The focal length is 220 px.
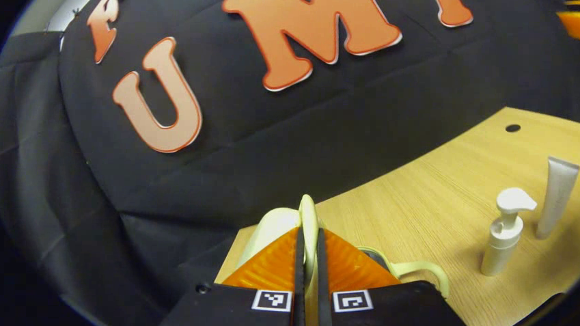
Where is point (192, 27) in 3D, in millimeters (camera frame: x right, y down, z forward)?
(-111, -159, 172)

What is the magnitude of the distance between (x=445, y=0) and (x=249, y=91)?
0.271 metres

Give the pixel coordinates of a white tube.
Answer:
[556, 195]

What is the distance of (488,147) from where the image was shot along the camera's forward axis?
0.541ft

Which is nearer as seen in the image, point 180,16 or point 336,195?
point 180,16

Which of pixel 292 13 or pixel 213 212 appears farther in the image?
pixel 213 212

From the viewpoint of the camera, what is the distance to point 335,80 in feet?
0.648

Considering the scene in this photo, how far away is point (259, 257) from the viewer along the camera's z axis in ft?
0.360

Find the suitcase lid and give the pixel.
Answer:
(307, 206)

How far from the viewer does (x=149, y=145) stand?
9.76 inches

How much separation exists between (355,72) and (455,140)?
16.6 centimetres

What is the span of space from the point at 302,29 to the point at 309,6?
0.096 feet

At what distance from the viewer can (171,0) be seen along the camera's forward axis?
153 millimetres

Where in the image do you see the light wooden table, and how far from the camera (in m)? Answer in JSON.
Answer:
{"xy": [419, 191], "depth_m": 0.189}

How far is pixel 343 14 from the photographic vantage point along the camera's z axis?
15.9 cm

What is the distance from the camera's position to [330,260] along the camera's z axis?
0.105m

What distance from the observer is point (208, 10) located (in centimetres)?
16.2

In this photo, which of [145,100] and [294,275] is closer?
[294,275]

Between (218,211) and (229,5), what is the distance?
0.297 meters

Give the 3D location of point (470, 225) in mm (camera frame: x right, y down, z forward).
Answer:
(133, 60, 116)

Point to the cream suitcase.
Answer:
[272,227]

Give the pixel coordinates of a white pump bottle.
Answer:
(505, 236)
